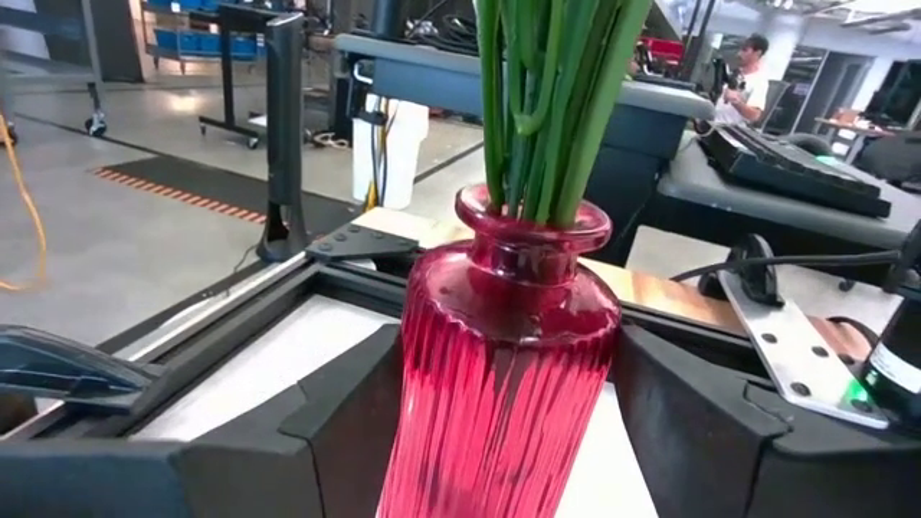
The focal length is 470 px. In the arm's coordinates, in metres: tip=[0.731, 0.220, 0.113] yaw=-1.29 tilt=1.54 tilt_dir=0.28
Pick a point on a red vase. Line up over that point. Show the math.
Red vase: pixel (510, 314)
Spot straight below the gripper: (507, 344)
Error right in the image ≈ -0.002 m
Error up in the image ≈ -0.008 m (measured parallel to the ground, though from here the point appears above the landing spot)
Image right, in the arm's axes = (cos(yaw), sin(yaw)) = (cos(-1.29), sin(-1.29)) = (0.277, -0.961)
Image up, in the arm's axes = (-sin(yaw), cos(yaw)) = (0.961, 0.277)
Move = error right × image right + error up × image up = -0.002 × (0.277, -0.961) + (-0.008) × (0.961, 0.277) = (-0.008, 0.000) m
New position = tip + move = (0.731, 0.220) + (-0.008, 0.000) = (0.723, 0.220) m
Distance to move = √((-0.008)² + 0.000²) = 0.008 m
Lined up already (within 0.02 m)? 0.008 < 0.02, so yes
